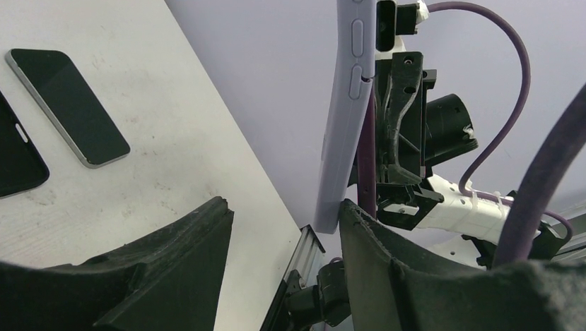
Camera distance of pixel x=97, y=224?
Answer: 0.321 m
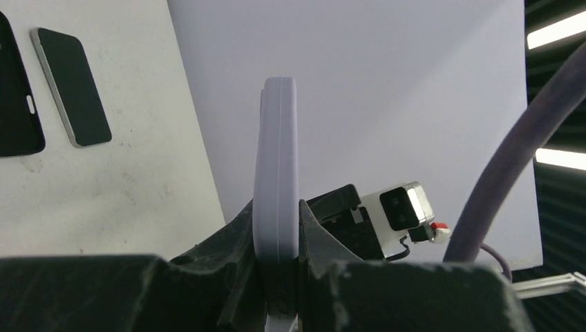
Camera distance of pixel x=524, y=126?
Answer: 0.067 m
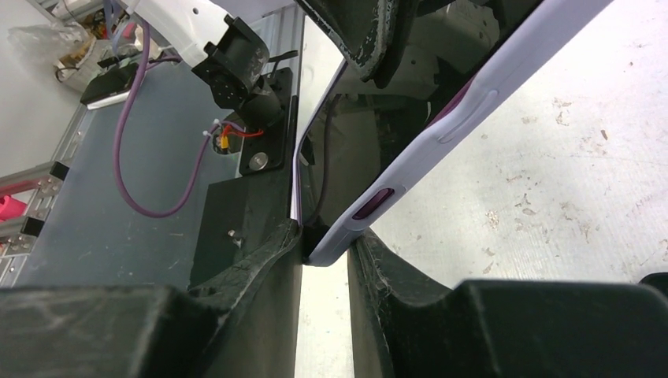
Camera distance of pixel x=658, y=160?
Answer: 0.308 m
